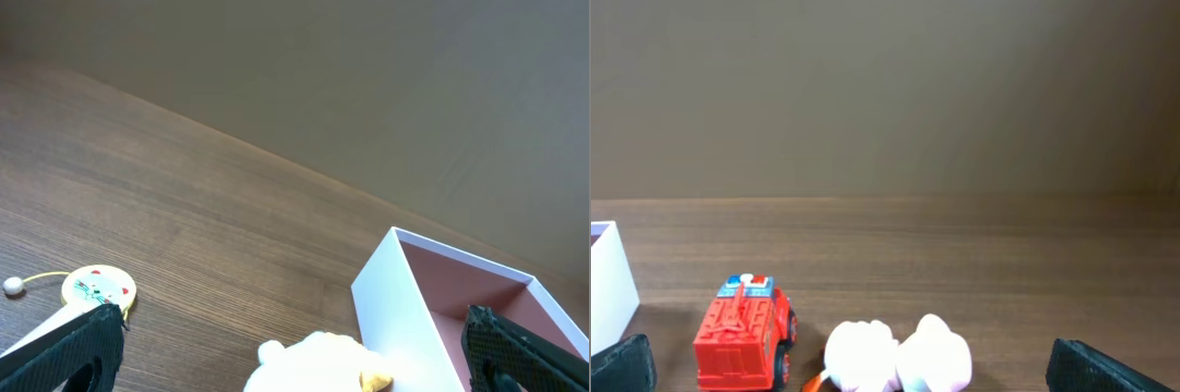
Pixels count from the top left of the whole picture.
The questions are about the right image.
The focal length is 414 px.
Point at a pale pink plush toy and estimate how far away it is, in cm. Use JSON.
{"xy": [900, 361], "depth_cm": 29.2}
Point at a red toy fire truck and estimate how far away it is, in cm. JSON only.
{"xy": [744, 336], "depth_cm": 27.1}
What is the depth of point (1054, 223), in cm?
56.3
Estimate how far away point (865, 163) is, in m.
0.630
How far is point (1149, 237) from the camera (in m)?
0.527
